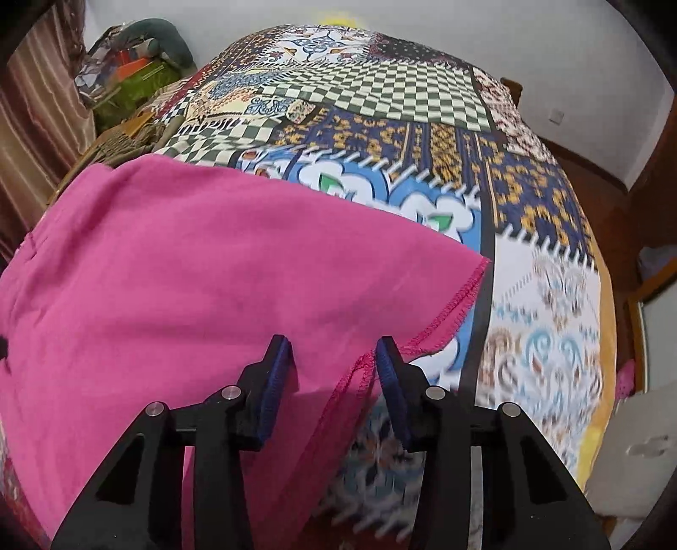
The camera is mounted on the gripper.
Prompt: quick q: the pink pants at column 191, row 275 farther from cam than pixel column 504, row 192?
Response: no

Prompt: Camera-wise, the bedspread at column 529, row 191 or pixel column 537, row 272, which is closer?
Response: pixel column 537, row 272

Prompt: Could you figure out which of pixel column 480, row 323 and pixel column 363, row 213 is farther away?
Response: pixel column 363, row 213

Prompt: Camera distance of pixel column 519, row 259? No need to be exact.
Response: 128 millimeters

